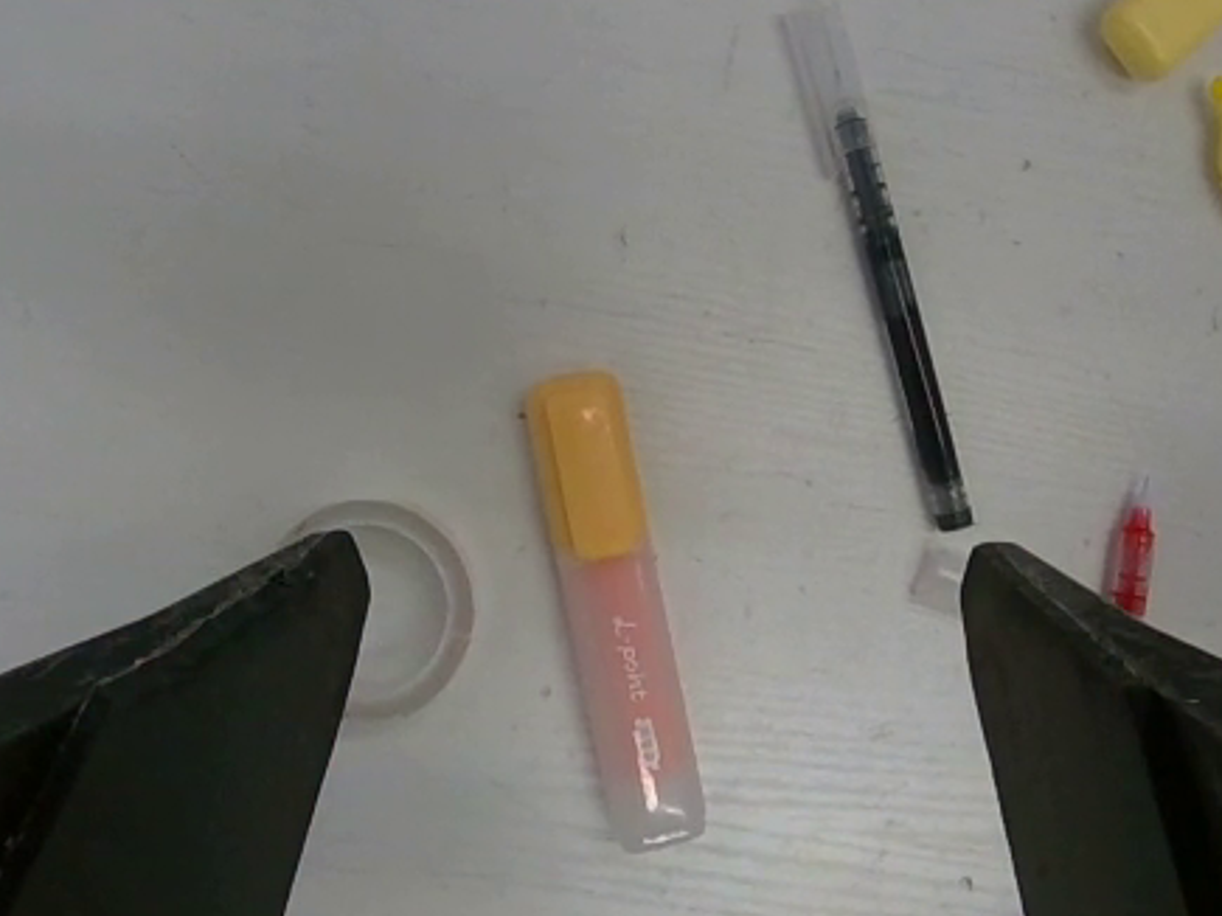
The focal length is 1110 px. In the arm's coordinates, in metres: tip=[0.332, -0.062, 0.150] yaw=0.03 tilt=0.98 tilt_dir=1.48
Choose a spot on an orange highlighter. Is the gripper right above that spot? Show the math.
Orange highlighter: pixel (591, 487)
Where the gripper would land: (593, 549)
Error right in the image ≈ -0.001 m
Error up in the image ≈ 0.015 m
Image right, in the arm's axes = (cos(yaw), sin(yaw)) = (cos(0.03), sin(0.03)) = (1.000, 0.030)
Image up, in the arm's axes = (-sin(yaw), cos(yaw)) = (-0.030, 1.000)
Move = error right × image right + error up × image up = -0.001 × (1.000, 0.030) + 0.015 × (-0.030, 1.000) = (-0.001, 0.015) m
Target = tip + move = (0.332, -0.062) + (-0.001, 0.015) = (0.331, -0.047) m
Distance to move = √((-0.001)² + 0.015²) = 0.015 m
Lined up (within 0.02 m)? 0.015 < 0.02, so yes
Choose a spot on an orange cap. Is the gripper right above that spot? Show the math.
Orange cap: pixel (580, 428)
Where the gripper would land: (593, 549)
Error right in the image ≈ -0.003 m
Error up in the image ≈ 0.029 m
Image right, in the arm's axes = (cos(yaw), sin(yaw)) = (cos(0.03), sin(0.03)) = (1.000, 0.030)
Image up, in the arm's axes = (-sin(yaw), cos(yaw)) = (-0.030, 1.000)
Move = error right × image right + error up × image up = -0.003 × (1.000, 0.030) + 0.029 × (-0.030, 1.000) = (-0.004, 0.029) m
Target = tip + move = (0.332, -0.062) + (-0.004, 0.029) = (0.328, -0.033) m
Distance to move = √((-0.004)² + 0.029²) = 0.029 m
Lined up (within 0.02 m)? 0.029 ≥ 0.02, so no
